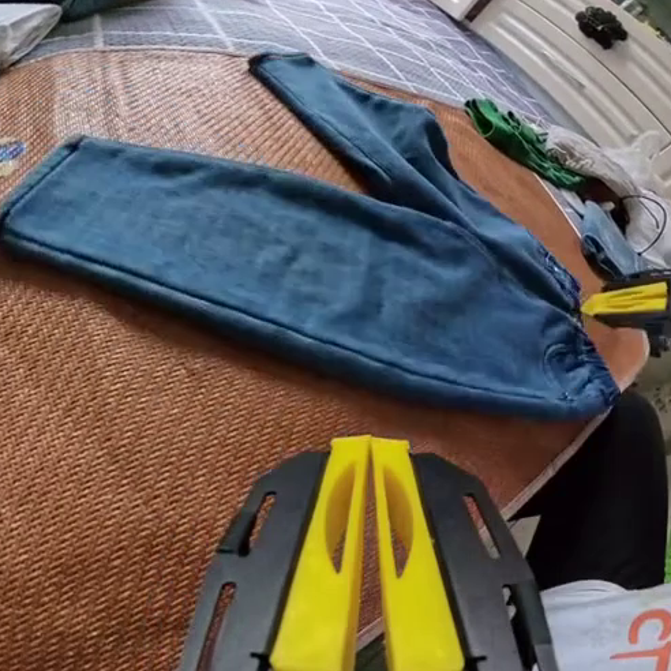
### How far from the camera would you say the surface at (599, 128) is (meters)? Format: JSON
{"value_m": 1.361}

### How far away does the surface at (188, 282) sit from the point where this was shot (meters)? Format: JSON
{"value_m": 0.275}

### What's the depth of the surface at (389, 175) in this frame (meters)? Format: JSON
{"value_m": 0.458}

### Is the surface at (64, 583) nearer the camera than the surface at (593, 398) is? Format: JSON
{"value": true}

### depth of the surface at (85, 216)
(in meters) Format: JSON
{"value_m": 0.279}

